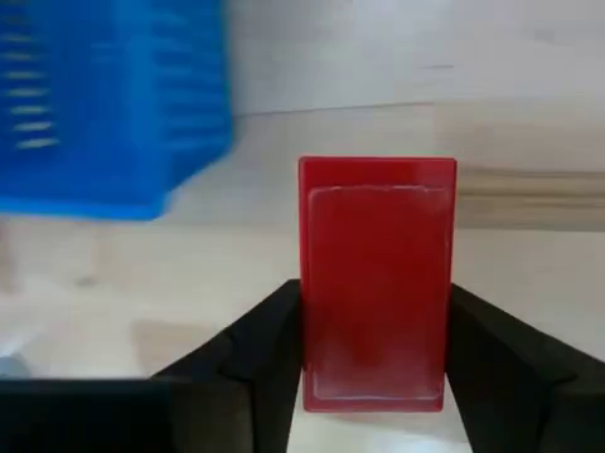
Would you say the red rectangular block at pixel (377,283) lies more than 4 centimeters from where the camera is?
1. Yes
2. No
1
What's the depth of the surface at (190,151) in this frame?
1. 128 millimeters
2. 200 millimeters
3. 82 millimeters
1
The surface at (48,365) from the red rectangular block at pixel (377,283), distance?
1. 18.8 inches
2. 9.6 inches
2
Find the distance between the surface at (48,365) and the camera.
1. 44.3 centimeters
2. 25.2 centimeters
2
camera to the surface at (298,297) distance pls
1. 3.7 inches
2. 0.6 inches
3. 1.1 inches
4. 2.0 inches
1
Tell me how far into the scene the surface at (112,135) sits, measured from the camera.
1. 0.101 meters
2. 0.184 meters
2
